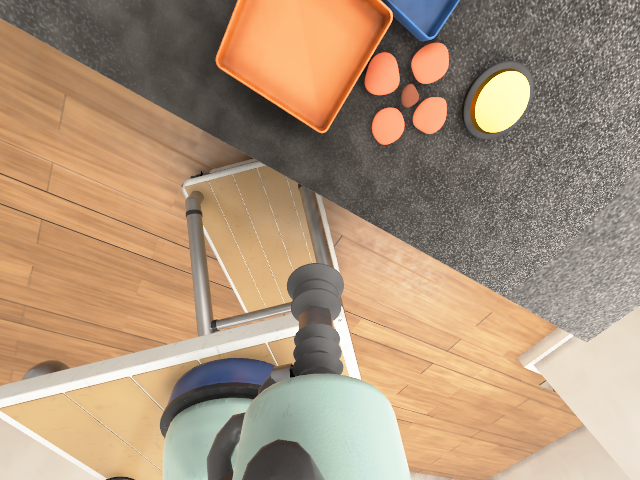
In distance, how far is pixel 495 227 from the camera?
0.581 metres

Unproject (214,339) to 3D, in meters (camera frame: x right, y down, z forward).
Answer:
(-0.132, 0.125, 0.354)

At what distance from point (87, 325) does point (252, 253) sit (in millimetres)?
1085

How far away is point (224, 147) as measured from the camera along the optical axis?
114.5 centimetres

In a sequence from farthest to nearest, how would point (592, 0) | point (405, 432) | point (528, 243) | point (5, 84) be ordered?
point (405, 432) > point (5, 84) > point (528, 243) > point (592, 0)

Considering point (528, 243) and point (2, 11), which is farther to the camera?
point (528, 243)

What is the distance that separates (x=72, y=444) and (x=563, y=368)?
256.1 centimetres

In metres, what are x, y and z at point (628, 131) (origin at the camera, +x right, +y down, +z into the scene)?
(0.552, -0.194, 0.504)

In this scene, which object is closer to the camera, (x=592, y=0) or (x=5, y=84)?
(x=592, y=0)

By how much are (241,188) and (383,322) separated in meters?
1.214

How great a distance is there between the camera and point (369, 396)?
6.5 centimetres

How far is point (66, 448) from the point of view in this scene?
0.416m

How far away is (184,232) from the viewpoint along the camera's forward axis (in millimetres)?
1316

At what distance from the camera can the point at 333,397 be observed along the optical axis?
0.061 metres

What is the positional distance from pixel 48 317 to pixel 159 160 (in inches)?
43.86

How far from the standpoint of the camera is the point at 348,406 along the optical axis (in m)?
0.060

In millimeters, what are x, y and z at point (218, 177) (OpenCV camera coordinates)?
(-383, -236, 1065)

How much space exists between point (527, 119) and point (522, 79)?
0.078 metres

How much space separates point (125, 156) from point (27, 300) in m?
0.982

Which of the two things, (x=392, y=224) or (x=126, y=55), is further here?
(x=392, y=224)

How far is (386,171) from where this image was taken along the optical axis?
0.494 meters

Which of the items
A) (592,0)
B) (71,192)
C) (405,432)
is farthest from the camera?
(405,432)

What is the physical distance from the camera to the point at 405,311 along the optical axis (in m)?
1.745
